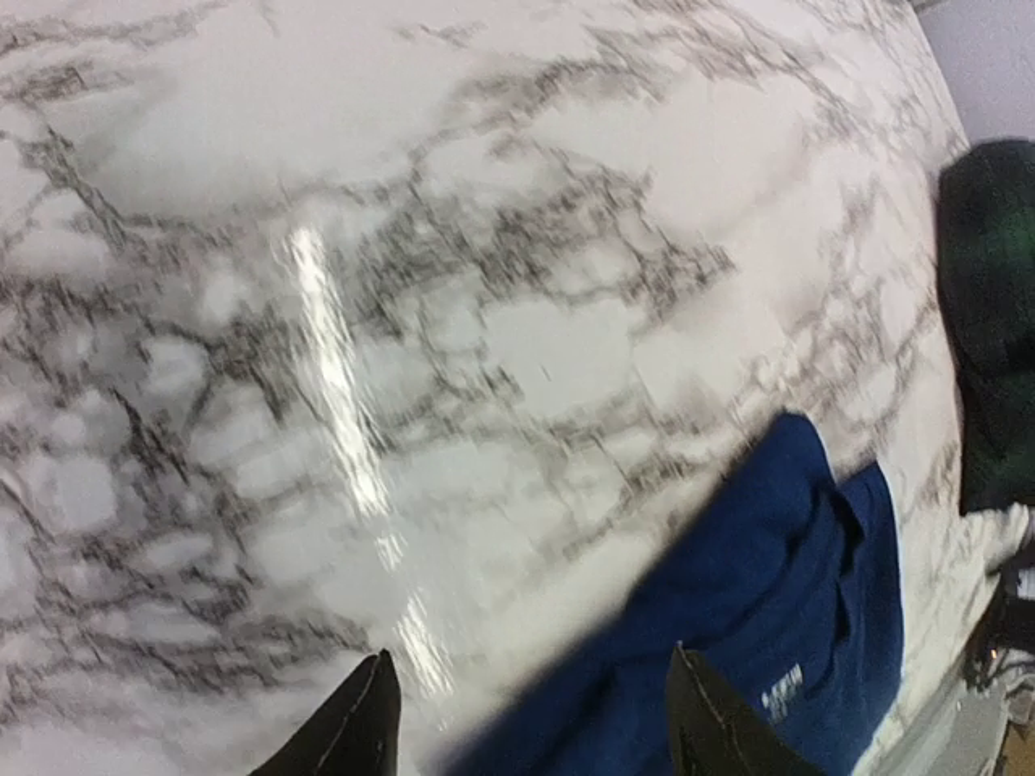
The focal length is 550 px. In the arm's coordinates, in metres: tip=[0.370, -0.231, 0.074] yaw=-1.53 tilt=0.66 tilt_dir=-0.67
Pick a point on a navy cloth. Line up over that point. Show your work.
Navy cloth: at (778, 586)
Spot straight below the gripper: (425, 588)
Error right in the picture: about 0.138 m
Error up in the picture: about -0.020 m
Picture right, in the arm's axes = (cos(yaw), sin(yaw)) = (cos(-1.53), sin(-1.53)) = (0.041, -0.999)
Picture up, in the arm's axes = (-sin(yaw), cos(yaw)) = (0.999, 0.041)
Move = error right * picture right + error up * picture up = 0.138 * (0.041, -0.999) + (-0.020) * (0.999, 0.041) = (-0.014, -0.139) m
Goal = tip + move = (0.370, -0.231) + (-0.014, -0.139) = (0.356, -0.370) m
Length of the move = sqrt((-0.014)^2 + (-0.139)^2) = 0.140 m
Lined up before moving (within 0.02 m)? 0.140 >= 0.02, so no
